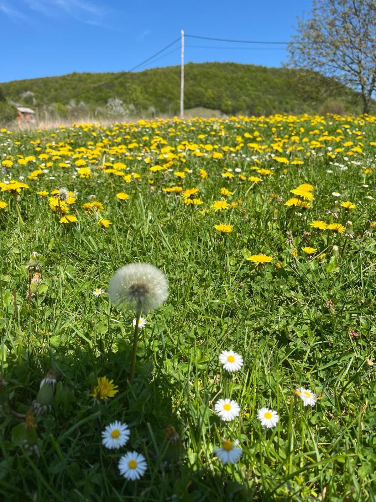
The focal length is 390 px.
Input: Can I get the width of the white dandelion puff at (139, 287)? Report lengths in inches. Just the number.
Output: 1.8
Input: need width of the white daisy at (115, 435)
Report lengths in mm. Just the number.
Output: 22
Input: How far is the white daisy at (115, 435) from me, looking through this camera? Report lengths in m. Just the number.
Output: 0.278
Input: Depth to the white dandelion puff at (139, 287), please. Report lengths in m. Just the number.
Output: 0.293
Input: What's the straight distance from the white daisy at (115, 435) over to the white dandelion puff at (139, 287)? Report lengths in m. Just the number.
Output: 0.105
